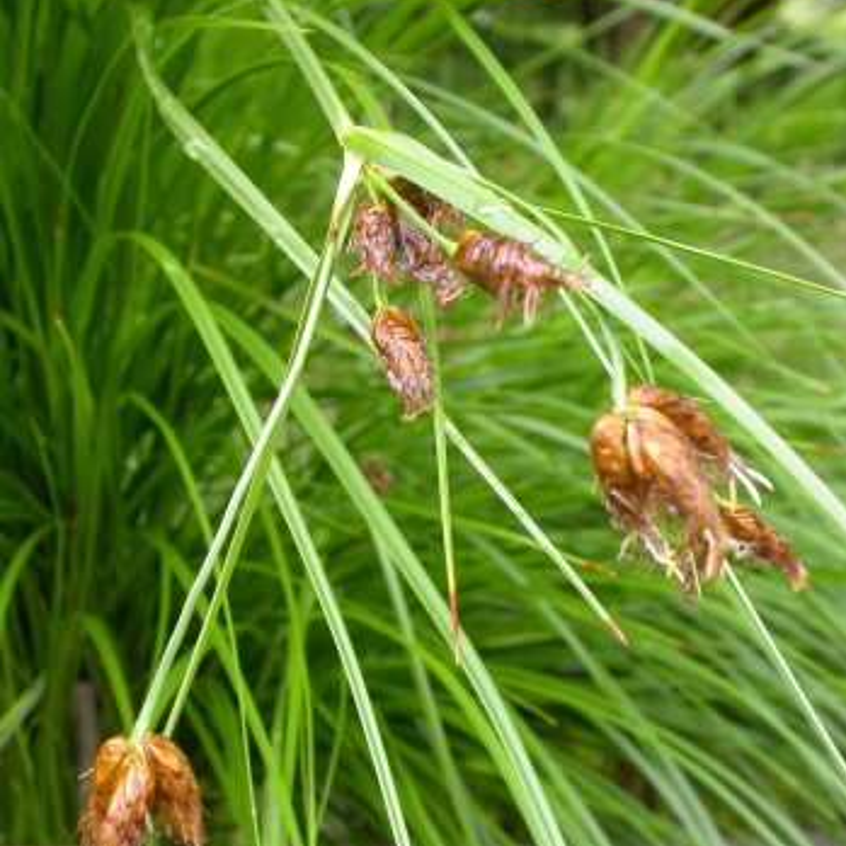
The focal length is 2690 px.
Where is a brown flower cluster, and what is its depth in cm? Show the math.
Location: (469, 260)
Edge pixels: (355, 221), (582, 284)
Span in pixels = √((582 - 355)² + (284 - 221)²) = 236 px
True span ≈ 2.6 cm
Distance from the camera = focal length × true span / span in pixels = 2690 × 2.6 / 236 = 29.6 cm
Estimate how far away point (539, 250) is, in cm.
28.0
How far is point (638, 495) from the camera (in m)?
0.272
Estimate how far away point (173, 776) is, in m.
0.302
